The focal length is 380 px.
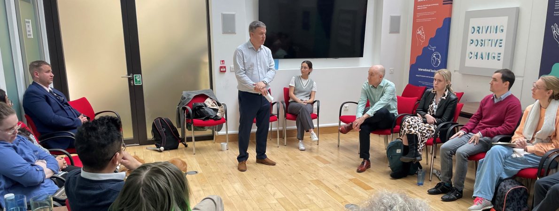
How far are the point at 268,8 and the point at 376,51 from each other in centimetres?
201

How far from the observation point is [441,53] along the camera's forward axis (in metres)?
5.50

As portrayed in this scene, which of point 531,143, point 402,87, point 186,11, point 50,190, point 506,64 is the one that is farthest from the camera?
point 402,87

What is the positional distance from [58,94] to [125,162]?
2350mm

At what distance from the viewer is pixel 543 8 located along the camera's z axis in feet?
13.5

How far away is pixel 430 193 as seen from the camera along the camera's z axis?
12.4 feet

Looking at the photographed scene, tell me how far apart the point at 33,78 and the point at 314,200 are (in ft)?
9.91

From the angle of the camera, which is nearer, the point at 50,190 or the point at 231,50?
the point at 50,190

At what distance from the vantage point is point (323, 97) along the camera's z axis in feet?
20.2

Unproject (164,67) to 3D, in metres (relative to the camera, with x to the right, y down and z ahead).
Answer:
(-1.69, -0.55, 5.54)

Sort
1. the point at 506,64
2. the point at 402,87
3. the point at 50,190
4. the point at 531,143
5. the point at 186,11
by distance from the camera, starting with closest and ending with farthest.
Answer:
the point at 50,190 < the point at 531,143 < the point at 506,64 < the point at 186,11 < the point at 402,87

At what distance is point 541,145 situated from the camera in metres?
3.33

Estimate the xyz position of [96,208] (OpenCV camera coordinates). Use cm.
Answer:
(-81, 46, 168)

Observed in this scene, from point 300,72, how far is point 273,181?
91.4 inches

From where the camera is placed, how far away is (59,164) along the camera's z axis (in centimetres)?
296

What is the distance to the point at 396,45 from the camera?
6.32 meters

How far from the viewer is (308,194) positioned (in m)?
3.79

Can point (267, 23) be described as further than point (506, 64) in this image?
Yes

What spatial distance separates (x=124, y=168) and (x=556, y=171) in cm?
366

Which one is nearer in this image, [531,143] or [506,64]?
[531,143]

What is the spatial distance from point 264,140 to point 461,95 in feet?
8.73

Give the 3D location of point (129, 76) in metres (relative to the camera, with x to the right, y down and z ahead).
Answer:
(-2.14, -0.42, 5.38)

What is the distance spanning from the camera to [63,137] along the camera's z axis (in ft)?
12.4
